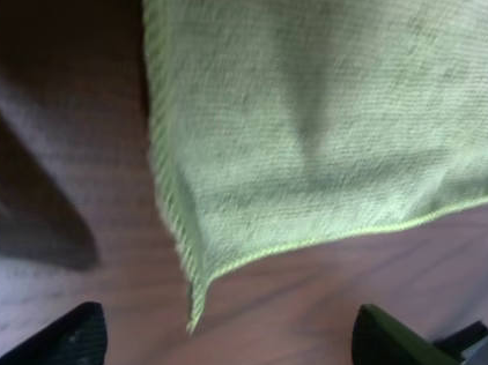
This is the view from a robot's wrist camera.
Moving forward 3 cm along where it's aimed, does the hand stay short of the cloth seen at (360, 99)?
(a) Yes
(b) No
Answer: (a)
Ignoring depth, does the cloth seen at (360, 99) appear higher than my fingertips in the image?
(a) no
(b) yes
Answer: (b)
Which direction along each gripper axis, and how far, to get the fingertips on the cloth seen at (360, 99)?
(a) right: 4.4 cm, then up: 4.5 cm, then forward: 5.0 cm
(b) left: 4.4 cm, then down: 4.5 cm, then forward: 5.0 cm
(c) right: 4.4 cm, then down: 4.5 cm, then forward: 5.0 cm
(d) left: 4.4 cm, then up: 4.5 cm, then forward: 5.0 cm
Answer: (a)
